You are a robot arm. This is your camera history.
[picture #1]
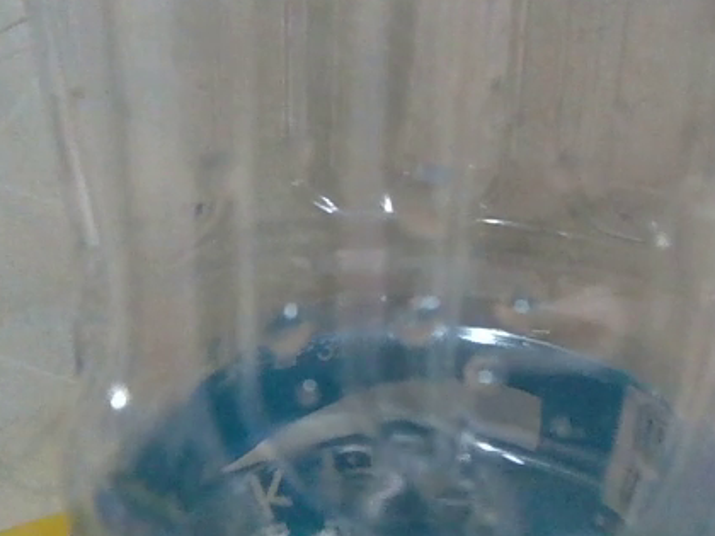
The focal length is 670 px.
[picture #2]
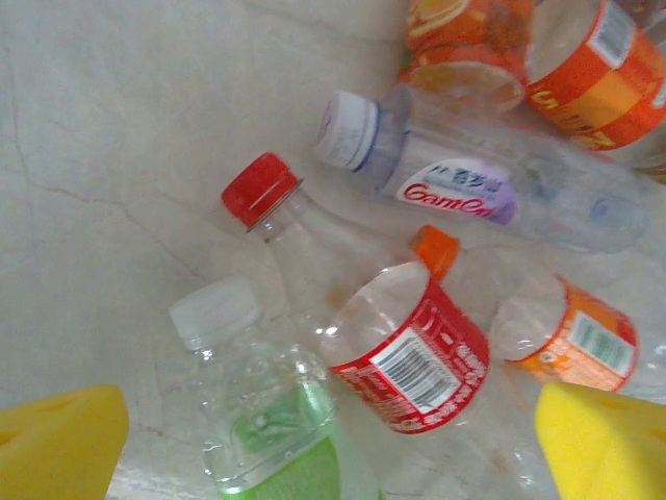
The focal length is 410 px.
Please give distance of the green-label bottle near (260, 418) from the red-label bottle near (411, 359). 6.2 cm
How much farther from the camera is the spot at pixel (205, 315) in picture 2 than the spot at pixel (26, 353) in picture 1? 8.0 cm
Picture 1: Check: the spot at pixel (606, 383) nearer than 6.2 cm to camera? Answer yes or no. no
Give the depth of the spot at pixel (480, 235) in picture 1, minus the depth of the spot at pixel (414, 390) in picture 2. -6.9 cm
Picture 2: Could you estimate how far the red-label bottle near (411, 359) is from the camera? 15.6 cm
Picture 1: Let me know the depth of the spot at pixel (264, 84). 8.4 cm
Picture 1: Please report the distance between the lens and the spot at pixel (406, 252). 9.0 cm
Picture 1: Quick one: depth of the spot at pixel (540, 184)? 8.7 cm
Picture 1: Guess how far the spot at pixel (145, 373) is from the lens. 9.4 cm
